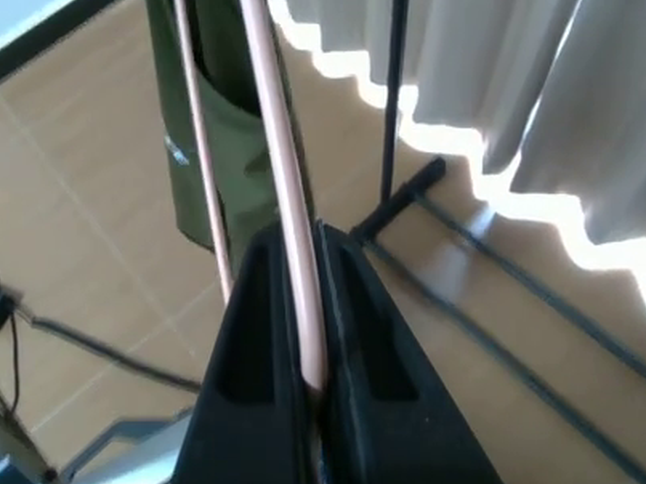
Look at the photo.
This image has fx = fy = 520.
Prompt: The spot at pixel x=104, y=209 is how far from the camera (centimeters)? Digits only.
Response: 129.6

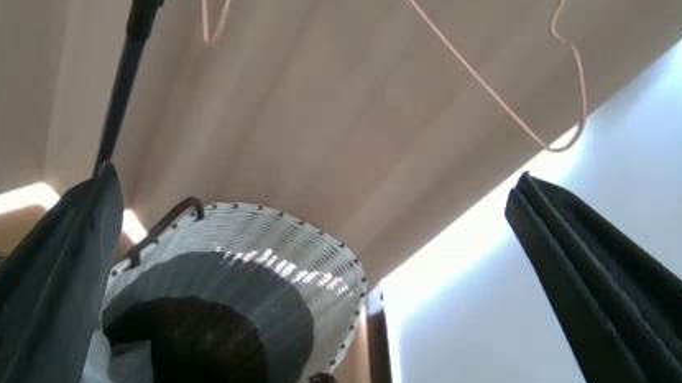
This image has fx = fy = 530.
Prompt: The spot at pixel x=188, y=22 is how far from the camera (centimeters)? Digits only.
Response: 89.3

